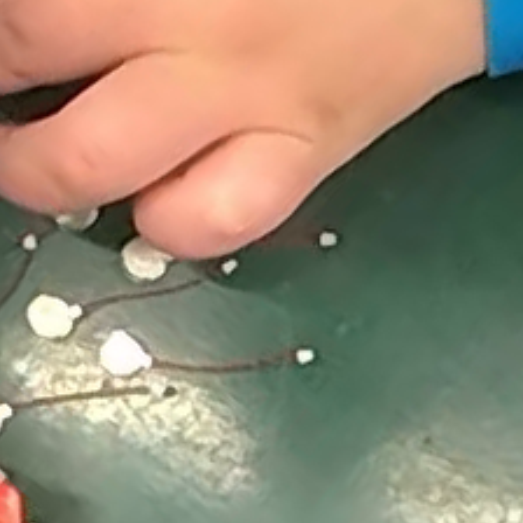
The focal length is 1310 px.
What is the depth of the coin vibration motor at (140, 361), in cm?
28.3
